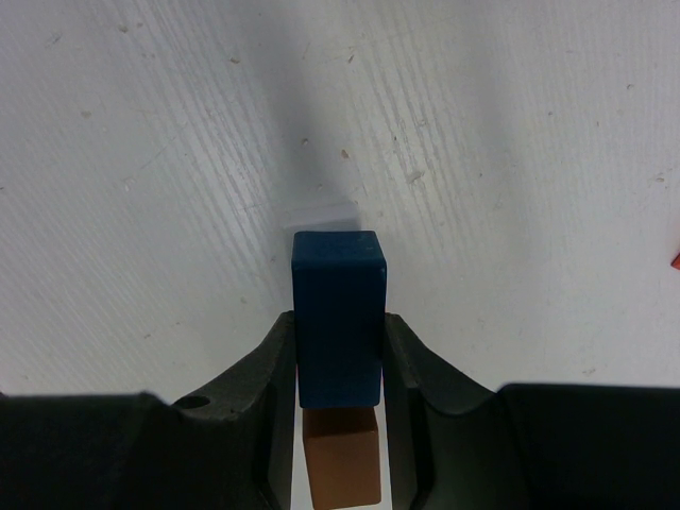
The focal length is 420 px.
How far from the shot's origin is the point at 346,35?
0.455 feet

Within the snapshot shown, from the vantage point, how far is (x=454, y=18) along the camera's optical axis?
13.8 cm

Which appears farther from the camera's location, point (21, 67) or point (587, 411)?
point (21, 67)

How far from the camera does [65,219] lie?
0.158 m

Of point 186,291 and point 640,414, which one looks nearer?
point 640,414

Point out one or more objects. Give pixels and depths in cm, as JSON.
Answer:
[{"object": "brown block", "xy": [340, 468], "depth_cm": 16.0}, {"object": "blue block", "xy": [338, 308], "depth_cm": 13.3}, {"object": "bench", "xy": [160, 159], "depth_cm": 15.2}]

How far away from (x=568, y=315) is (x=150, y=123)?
195 millimetres

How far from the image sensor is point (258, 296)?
0.179 meters

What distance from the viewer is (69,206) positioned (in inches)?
6.15

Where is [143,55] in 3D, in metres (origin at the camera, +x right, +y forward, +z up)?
(-0.068, 0.137, 0.068)

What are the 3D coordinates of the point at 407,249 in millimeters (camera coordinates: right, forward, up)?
(25, 175, 5)

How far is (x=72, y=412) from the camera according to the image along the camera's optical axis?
0.111 ft

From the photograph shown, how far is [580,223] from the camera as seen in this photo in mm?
176

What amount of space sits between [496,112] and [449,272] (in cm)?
6.7

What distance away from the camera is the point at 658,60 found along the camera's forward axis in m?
0.148

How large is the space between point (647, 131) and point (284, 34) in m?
0.141

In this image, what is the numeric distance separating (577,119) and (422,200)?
0.214 feet

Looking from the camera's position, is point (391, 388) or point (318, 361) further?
point (318, 361)
